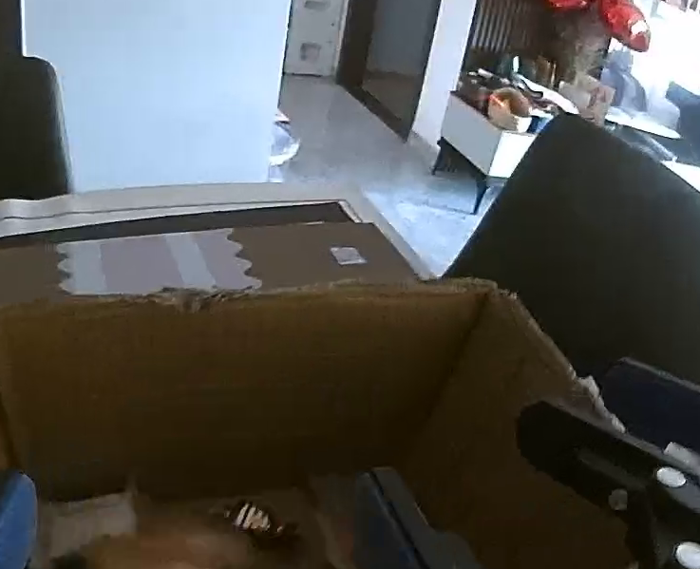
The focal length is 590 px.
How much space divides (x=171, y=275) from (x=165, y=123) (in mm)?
946

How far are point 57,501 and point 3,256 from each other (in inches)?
10.74

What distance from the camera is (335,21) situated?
3336mm

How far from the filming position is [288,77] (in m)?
3.45

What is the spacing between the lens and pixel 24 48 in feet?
3.39

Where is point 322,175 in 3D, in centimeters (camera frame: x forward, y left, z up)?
(240.4, 10.4, 45.1)

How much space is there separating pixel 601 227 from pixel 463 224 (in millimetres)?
1663

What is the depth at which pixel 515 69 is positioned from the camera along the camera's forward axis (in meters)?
2.37

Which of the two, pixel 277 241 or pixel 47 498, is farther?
pixel 277 241

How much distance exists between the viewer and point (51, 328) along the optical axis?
195mm

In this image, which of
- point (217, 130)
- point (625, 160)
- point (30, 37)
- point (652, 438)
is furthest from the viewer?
point (217, 130)

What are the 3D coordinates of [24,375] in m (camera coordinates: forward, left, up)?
(0.203, 0.128, -0.036)

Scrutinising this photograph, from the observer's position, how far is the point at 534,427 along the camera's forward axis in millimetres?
145

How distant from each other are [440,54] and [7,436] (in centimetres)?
265.5

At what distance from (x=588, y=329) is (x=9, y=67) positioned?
768mm

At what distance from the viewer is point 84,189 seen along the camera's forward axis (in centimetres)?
128.7

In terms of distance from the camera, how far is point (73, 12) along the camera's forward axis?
1038 millimetres

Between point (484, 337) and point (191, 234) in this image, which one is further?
point (191, 234)

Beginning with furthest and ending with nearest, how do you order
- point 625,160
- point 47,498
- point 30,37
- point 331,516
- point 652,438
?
point 30,37 → point 625,160 → point 331,516 → point 47,498 → point 652,438

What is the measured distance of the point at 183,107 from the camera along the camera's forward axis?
50.87 inches

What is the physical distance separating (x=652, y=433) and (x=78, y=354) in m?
0.21

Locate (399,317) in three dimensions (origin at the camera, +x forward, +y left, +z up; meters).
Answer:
(0.261, -0.022, -0.014)

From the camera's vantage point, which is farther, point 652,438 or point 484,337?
point 484,337
